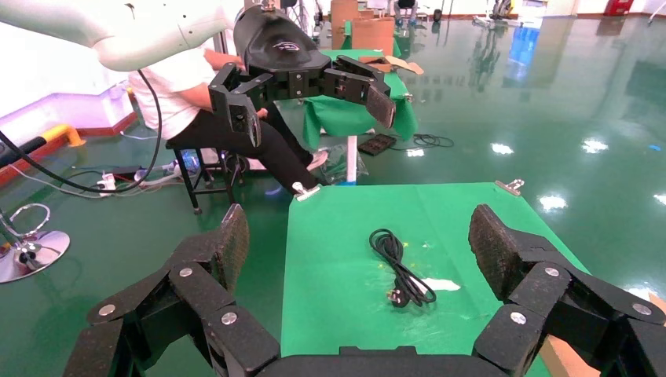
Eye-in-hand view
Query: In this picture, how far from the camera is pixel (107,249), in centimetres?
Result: 158.9 centimetres
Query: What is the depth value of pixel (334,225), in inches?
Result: 29.8 inches
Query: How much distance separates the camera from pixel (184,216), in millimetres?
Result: 1787 millimetres
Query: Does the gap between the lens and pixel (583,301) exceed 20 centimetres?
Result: No
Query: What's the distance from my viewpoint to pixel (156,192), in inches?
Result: 77.8 inches
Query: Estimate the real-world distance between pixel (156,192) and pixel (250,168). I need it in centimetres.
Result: 55.3 centimetres
